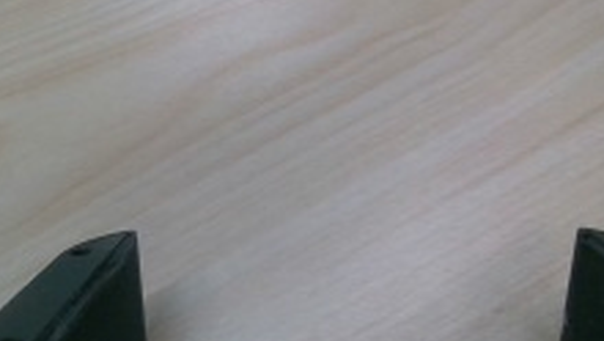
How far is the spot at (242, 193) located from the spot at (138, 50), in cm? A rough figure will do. 5 centimetres
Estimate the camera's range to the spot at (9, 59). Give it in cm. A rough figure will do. 14 centimetres
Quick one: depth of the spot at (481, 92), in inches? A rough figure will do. 6 inches
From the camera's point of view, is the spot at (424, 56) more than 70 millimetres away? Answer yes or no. Yes
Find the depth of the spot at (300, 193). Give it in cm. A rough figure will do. 12 centimetres
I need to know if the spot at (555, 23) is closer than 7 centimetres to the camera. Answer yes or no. No
